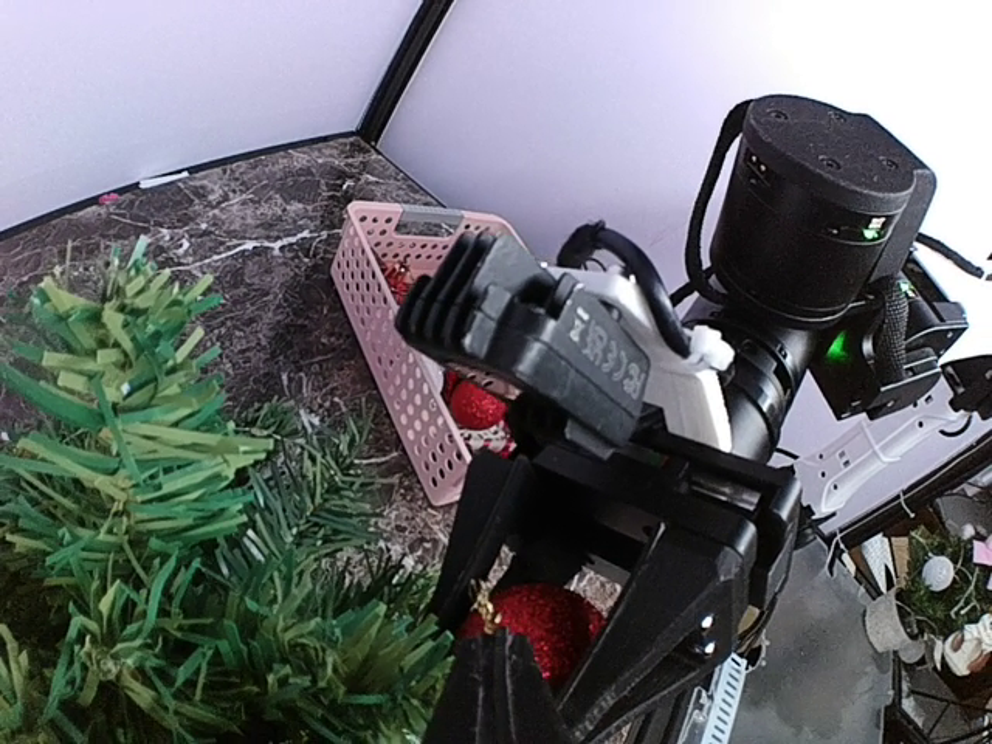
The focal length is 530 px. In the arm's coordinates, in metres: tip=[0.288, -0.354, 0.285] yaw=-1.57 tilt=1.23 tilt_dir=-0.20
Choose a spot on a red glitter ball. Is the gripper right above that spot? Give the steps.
Red glitter ball: pixel (560, 623)
Where the gripper would land: (276, 725)
Error right in the image ≈ 0.040 m
Error up in the image ≈ 0.021 m
Image right, in the arm's axes = (cos(yaw), sin(yaw)) = (cos(-1.57), sin(-1.57)) = (0.001, -1.000)
Image up, in the arm's axes = (-sin(yaw), cos(yaw)) = (1.000, 0.001)
Move = error right · image right + error up · image up = 0.040 · (0.001, -1.000) + 0.021 · (1.000, 0.001) = (0.021, -0.040) m
Goal = tip + move = (0.288, -0.354) + (0.021, -0.040) = (0.309, -0.394) m
Distance to move = √(0.021² + (-0.040)²) = 0.045 m
Lined up (within 0.02 m)? 0.045 ≥ 0.02, so no
